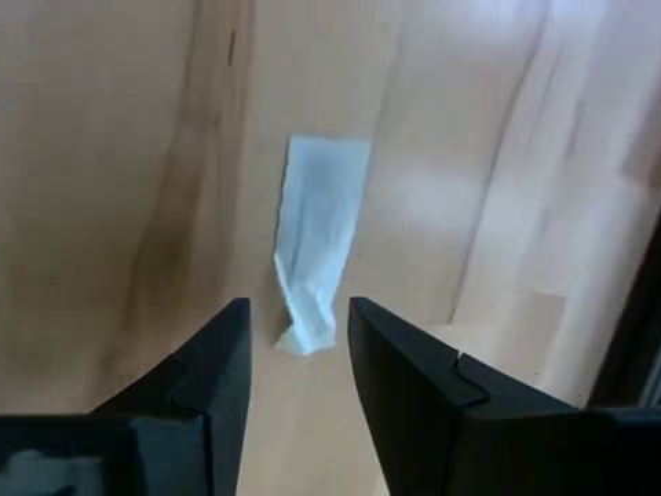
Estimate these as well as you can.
Which of the bare table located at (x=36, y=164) and the pale bluish-white packet is at the front, depth-wise? The bare table.
The bare table to the pale bluish-white packet located at (x=317, y=236), how far? No need to be exact. About 69 mm.
What length does the pale bluish-white packet have? No need to be exact. About 60 mm.
